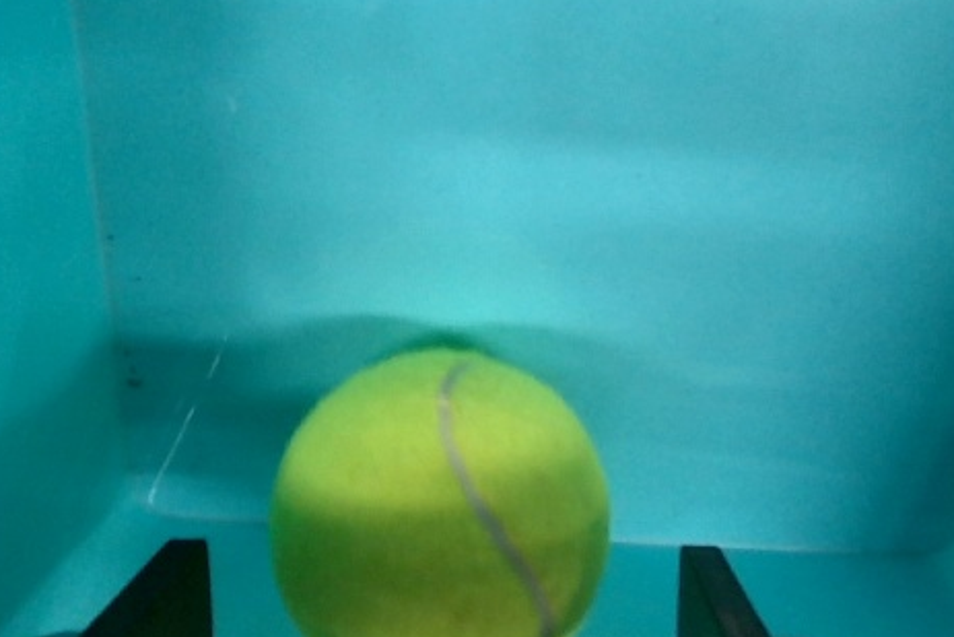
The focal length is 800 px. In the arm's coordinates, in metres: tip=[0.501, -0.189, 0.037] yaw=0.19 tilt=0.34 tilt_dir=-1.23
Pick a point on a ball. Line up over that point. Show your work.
Ball: at (441, 504)
Where the gripper would land: (451, 561)
Offset right in the picture ≈ -0.001 m
Offset up in the picture ≈ 0.015 m
Picture right, in the arm's axes = (cos(yaw), sin(yaw)) = (cos(0.19), sin(0.19)) = (0.982, 0.189)
Picture up, in the arm's axes = (-sin(yaw), cos(yaw)) = (-0.189, 0.982)
Move = offset right * picture right + offset up * picture up = -0.001 * (0.982, 0.189) + 0.015 * (-0.189, 0.982) = (-0.004, 0.015) m
Goal = tip + move = (0.501, -0.189) + (-0.004, 0.015) = (0.497, -0.174) m
Distance to move = sqrt((-0.004)^2 + 0.015^2) = 0.016 m
Lined up to begin with (within 0.02 m)? 0.016 < 0.02, so yes
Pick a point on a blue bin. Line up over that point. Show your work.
Blue bin: at (720, 97)
Where the gripper would land: (451, 561)
Offset right in the picture ≈ 0.059 m
Offset up in the picture ≈ 0.084 m
Picture right, in the arm's axes = (cos(yaw), sin(yaw)) = (cos(0.19), sin(0.19)) = (0.982, 0.189)
Picture up, in the arm's axes = (-sin(yaw), cos(yaw)) = (-0.189, 0.982)
Move = offset right * picture right + offset up * picture up = 0.059 * (0.982, 0.189) + 0.084 * (-0.189, 0.982) = (0.042, 0.094) m
Goal = tip + move = (0.501, -0.189) + (0.042, 0.094) = (0.543, -0.095) m
Distance to move = sqrt(0.042^2 + 0.094^2) = 0.103 m
Lined up to begin with (within 0.02 m)? 0.103 >= 0.02, so no
